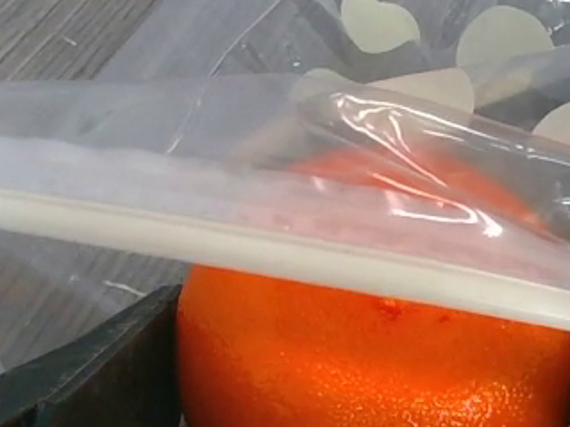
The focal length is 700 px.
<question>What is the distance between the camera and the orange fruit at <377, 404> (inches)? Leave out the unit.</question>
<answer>4</answer>
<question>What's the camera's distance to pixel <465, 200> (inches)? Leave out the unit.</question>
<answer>5</answer>
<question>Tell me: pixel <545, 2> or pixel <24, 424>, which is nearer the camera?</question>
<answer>pixel <24, 424></answer>
